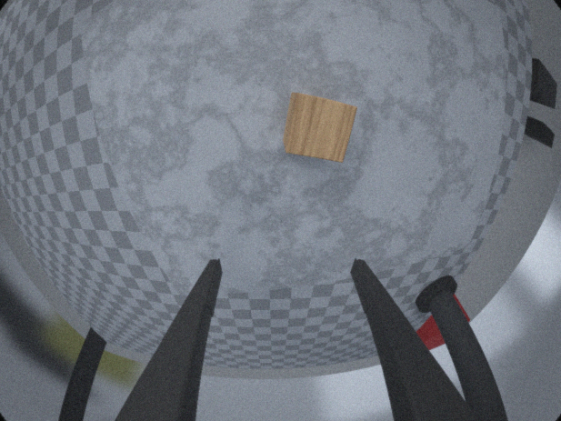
> How far is the surface at (182, 27) away from the cube at (318, 127)? Give it in cm.
13.7 cm or so.
> Tell me how far into the scene the cube at (318, 127) sits, measured from the camera. Give it in cm.
I'd say 12.7 cm.
> Estimate the camera's range to the surface at (182, 27). Give it in cm.
Around 11.3 cm.
> Guess how far the surface at (255, 104) is from the lens. Give it in cm.
Estimated at 15.3 cm.
> camera to the surface at (175, 247) distance pls
Give it in cm.
It's 22.5 cm away.
> I'd like the distance from the camera to the surface at (140, 88). Give it in cm.
The depth is 13.5 cm.
